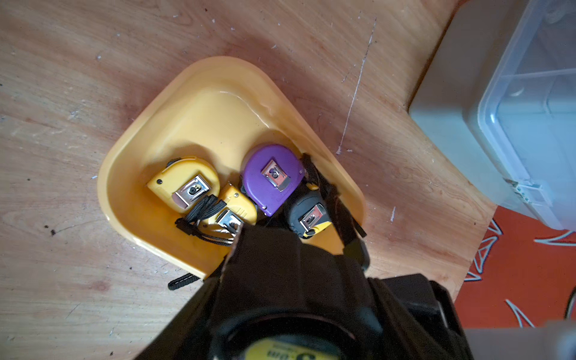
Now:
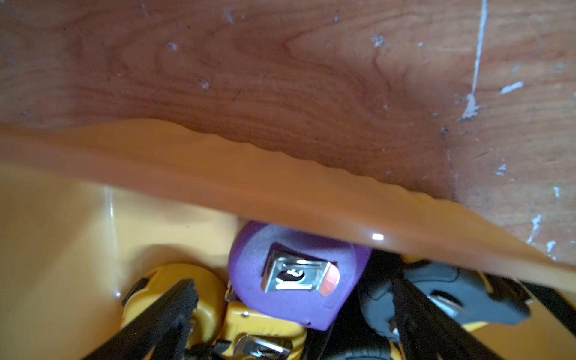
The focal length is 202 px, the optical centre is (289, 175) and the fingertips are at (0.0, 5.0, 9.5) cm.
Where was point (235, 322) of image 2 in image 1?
[229, 198]
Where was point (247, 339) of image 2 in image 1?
[227, 213]
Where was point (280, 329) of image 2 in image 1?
[246, 213]
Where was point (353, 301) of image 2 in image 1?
[285, 204]
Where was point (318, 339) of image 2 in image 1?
[262, 223]
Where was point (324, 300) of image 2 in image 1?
[277, 196]
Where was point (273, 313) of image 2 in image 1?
[253, 195]
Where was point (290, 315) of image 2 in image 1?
[260, 200]
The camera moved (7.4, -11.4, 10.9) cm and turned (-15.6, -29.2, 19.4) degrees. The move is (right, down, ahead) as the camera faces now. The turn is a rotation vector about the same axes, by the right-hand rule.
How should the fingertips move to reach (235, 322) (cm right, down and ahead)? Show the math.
In image 1: (229, 198)
Lens distortion: small
With the camera's turn undone = (229, 198) rotated by (15.6, 29.2, -19.4) degrees = (334, 143)
Disparity in y = 143 − 322 = -179 px
Pixels from centre = 143 − 175 = -32 px
Depth = (focal length × move down − pixels from centre × move ahead) ÷ disparity = (202 × (-11.4) − (-32) × 10.9) ÷ (-179) = (-2302.8 − (-348.8)) ÷ (-179) = -1954 ÷ (-179) = 10.9 cm
Right of the camera ≈ -2.9 cm
Down from the camera ≈ 7.4 cm
From the fingertips = (right, down, depth) − fingertips = (-2.9, 7.4, 10.9) − (0.0, 5.0, 9.5) = (-2.9, 2.4, 1.4) cm
Between the fingers? no
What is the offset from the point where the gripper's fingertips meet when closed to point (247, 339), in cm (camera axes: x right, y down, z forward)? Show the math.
In image 1: (227, 213)
Lens distortion: small
With the camera's turn undone = (227, 213) rotated by (15.6, 29.2, -19.4) degrees = (338, 158)
Disparity in y = 158 − 339 = -181 px
Pixels from centre = 158 − 175 = -17 px
Depth = (focal length × move down − pixels from centre × move ahead) ÷ disparity = (202 × (-11.4) − (-17) × 10.9) ÷ (-181) = (-2302.8 − (-185.3)) ÷ (-181) = -2117.5 ÷ (-181) = 11.7 cm
Right of the camera ≈ -2.4 cm
Down from the camera ≈ 8.9 cm
From the fingertips = (right, down, depth) − fingertips = (-2.4, 8.9, 11.7) − (0.0, 5.0, 9.5) = (-2.4, 3.9, 2.2) cm
Between the fingers? no
